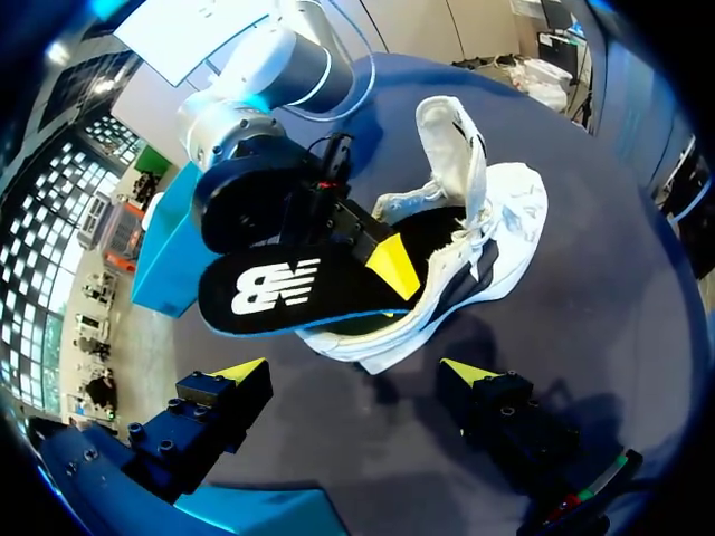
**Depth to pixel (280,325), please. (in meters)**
0.113 m

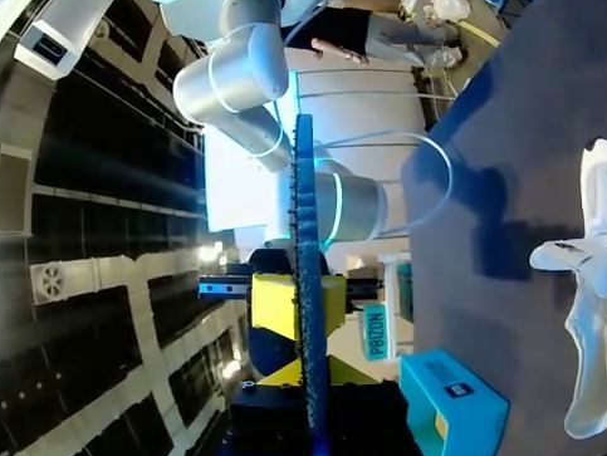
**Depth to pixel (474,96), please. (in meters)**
0.413 m

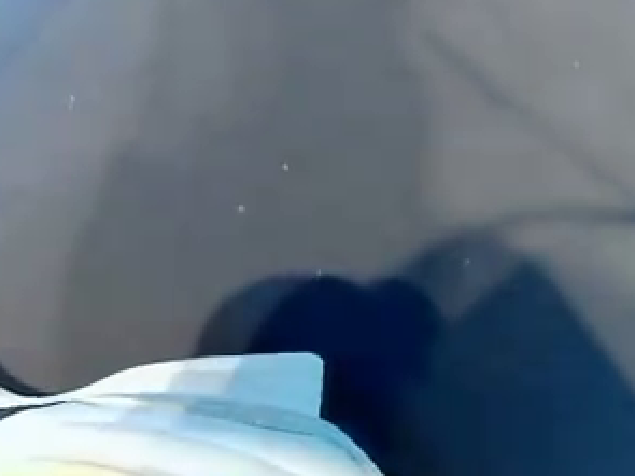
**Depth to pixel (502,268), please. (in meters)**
0.154 m

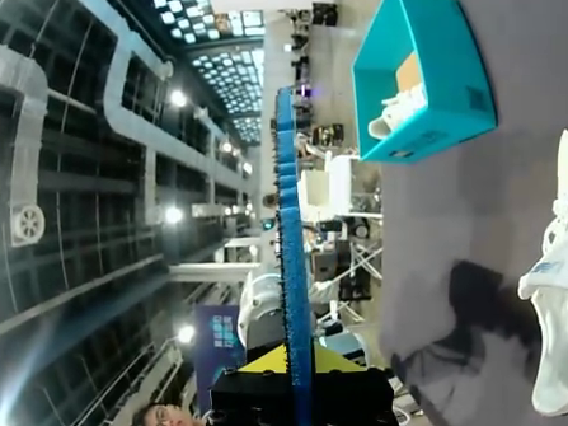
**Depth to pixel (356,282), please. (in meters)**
3.227 m

